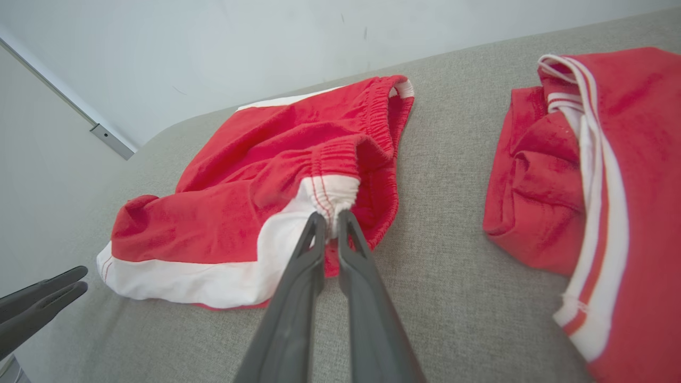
How far from the camera would you say the surface at (264, 285) is, in m?
0.143 m
Quick one: depth of the surface at (494, 166), in m?
0.152 m
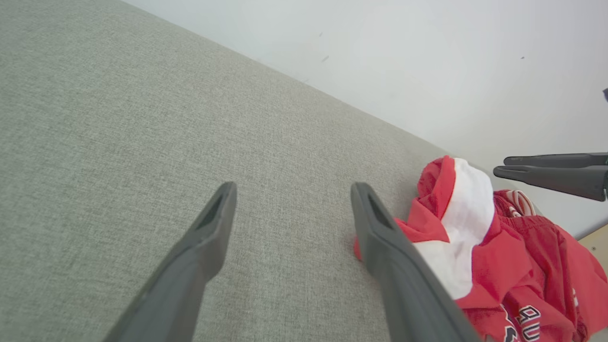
How far from the camera would you say the surface at (479, 252) is, in m?
0.225 m
Quick one: depth of the surface at (543, 129), in m?
0.744 m
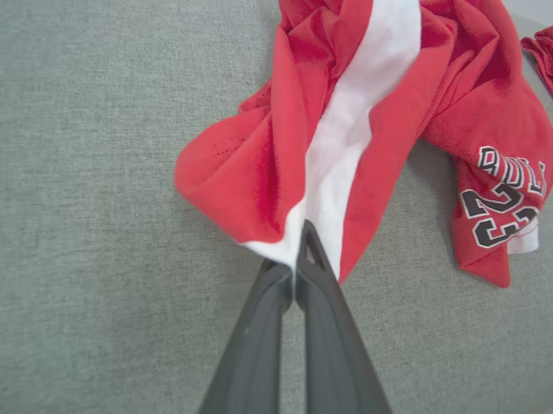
How far from the camera would you say the surface at (433, 183) is, in m?
0.164 m
Quick one: depth of the surface at (389, 32), in m?
0.111 m
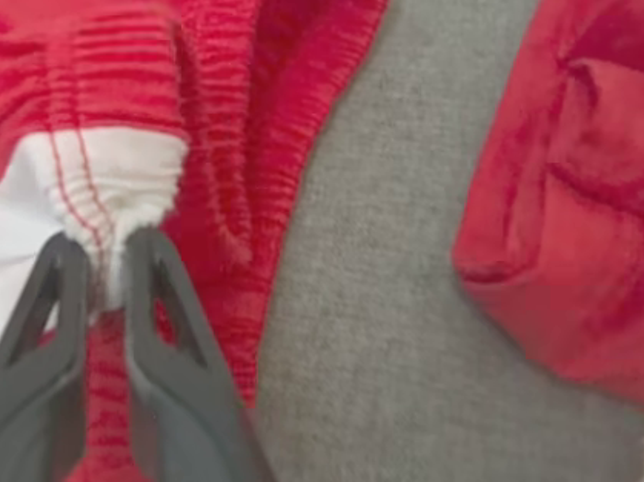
How far from the camera would you say the surface at (452, 223) is, in m?
0.161 m
Quick one: depth of the surface at (501, 165), in m?
0.160 m
